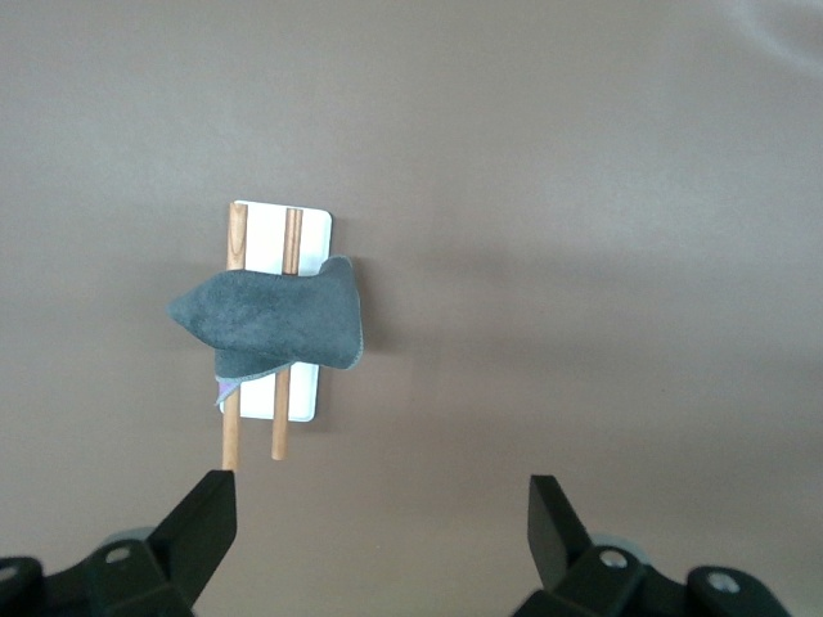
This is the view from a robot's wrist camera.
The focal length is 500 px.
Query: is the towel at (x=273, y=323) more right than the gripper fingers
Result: nope
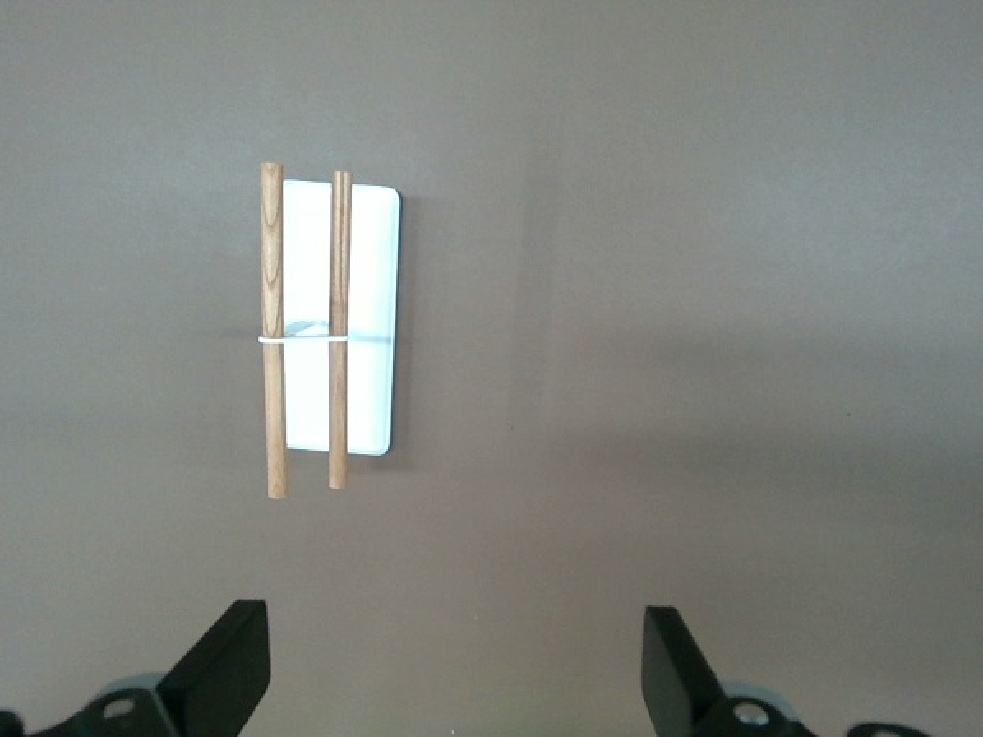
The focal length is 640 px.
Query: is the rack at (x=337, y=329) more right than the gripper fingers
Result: nope
